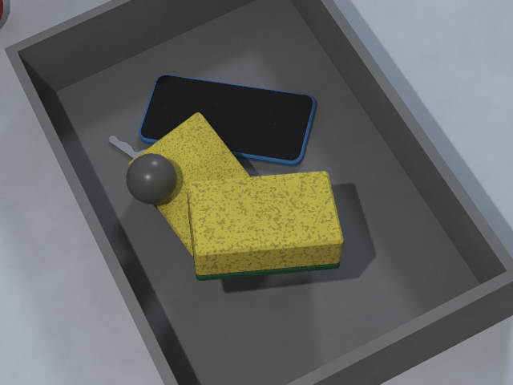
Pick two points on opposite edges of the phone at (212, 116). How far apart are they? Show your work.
True span ~ 14.4 cm
Endpoints: (146, 106), (309, 132)
Span in the image = sqrt((309 - 146)**2 + (132 - 106)**2) = 165 px
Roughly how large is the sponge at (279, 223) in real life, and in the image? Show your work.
True span ~ 10.8 cm
Endpoints: (190, 231), (338, 218)
Span in the image = sqrt((338 - 190)**2 + (231 - 218)**2) = 149 px
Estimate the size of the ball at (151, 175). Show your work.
True span ~ 3.9 cm
Endpoints: (151, 153), (151, 204)
Span in the image = 204 - 153 = 51 px
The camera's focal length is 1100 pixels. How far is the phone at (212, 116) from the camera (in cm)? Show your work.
Depth = focal length * true span / span in the image = 1100 * 14.4 / 165 = 96.0 cm
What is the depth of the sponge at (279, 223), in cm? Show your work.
Depth = focal length * true span / span in the image = 1100 * 10.8 / 149 = 79.7 cm
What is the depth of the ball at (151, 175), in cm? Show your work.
Depth = focal length * true span / span in the image = 1100 * 3.9 / 51 = 84.1 cm
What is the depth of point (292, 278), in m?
0.87
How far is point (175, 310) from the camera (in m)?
0.87
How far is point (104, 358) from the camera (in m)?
0.86
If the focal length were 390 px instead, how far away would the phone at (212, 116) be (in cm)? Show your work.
Depth = focal length * true span / span in the image = 390 * 14.4 / 165 = 34.0 cm
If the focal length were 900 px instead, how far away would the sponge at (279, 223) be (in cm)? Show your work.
Depth = focal length * true span / span in the image = 900 * 10.8 / 149 = 65.2 cm
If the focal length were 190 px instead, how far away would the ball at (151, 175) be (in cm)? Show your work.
Depth = focal length * true span / span in the image = 190 * 3.9 / 51 = 14.5 cm
